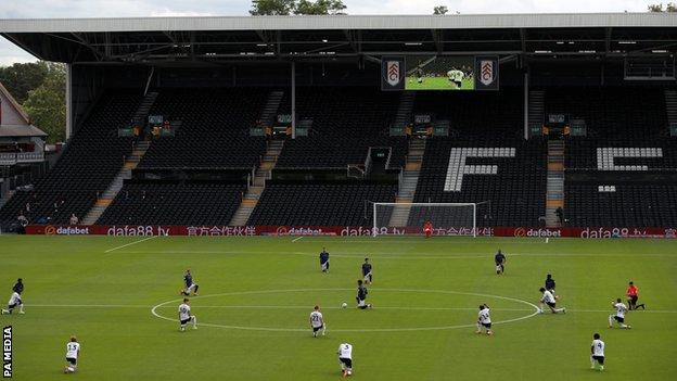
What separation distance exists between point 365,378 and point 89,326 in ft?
49.5

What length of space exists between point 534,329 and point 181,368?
14119 millimetres

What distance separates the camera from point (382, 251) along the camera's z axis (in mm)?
77000

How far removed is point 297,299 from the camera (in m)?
55.3

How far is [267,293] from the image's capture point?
188 feet

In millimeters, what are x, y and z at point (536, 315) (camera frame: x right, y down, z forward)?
(7956, 5013, 49625)

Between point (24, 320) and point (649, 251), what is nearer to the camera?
point (24, 320)

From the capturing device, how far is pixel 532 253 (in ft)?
245

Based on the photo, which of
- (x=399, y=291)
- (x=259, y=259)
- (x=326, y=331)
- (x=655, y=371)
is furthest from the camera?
(x=259, y=259)

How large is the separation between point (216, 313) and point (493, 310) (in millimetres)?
11449

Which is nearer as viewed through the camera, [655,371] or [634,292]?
[655,371]

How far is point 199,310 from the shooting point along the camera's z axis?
171ft

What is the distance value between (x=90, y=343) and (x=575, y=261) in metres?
34.3

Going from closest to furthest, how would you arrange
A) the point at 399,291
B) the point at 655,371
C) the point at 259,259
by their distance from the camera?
the point at 655,371 < the point at 399,291 < the point at 259,259

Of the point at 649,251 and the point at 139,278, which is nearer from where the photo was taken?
the point at 139,278

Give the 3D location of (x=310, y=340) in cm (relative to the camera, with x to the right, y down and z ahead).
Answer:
(-99, 535, 4412)

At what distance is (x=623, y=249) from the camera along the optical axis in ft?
253

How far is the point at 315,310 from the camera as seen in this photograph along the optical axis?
44.8 m

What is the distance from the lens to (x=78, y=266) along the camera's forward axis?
6969 centimetres

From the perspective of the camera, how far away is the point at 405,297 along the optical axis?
55281mm

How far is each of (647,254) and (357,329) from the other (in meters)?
32.4

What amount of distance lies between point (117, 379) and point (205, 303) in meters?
17.1

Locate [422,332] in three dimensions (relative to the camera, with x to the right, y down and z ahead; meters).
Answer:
(3.11, 5.26, 45.69)
